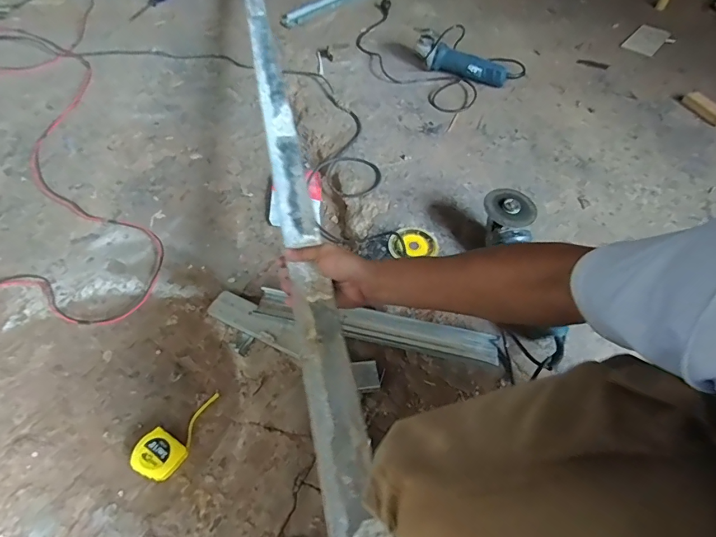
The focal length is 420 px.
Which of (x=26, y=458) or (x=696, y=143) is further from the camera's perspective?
(x=696, y=143)

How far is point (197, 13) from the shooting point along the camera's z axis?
1333 millimetres

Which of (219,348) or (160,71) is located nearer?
(219,348)

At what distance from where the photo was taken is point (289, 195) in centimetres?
62.0

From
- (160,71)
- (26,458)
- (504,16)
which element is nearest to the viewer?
(26,458)

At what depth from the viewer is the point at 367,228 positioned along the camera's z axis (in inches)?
33.04

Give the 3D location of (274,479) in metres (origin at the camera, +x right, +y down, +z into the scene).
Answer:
(-0.122, 0.303, 0.598)

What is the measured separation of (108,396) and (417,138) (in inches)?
32.79

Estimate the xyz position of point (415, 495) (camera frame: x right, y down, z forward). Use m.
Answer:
(0.032, 0.128, 0.234)

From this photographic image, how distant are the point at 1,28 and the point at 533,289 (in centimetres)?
164.4

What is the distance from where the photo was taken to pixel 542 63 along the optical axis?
4.077 ft

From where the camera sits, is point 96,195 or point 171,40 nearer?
point 96,195

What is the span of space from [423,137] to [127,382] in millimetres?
815

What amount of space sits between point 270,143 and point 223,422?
1.519 ft

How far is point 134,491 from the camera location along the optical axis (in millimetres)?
591

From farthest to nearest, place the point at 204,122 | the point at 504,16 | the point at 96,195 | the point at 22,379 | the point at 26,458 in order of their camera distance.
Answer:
1. the point at 504,16
2. the point at 204,122
3. the point at 96,195
4. the point at 22,379
5. the point at 26,458

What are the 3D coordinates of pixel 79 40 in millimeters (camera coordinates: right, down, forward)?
(-830, -680, 1232)

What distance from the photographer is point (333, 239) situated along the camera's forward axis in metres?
0.85

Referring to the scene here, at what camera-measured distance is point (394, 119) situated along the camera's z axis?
3.484 feet

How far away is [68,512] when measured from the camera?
1.878ft

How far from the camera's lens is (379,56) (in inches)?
48.05

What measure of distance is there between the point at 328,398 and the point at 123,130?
91.4cm

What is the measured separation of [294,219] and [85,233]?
0.51 meters
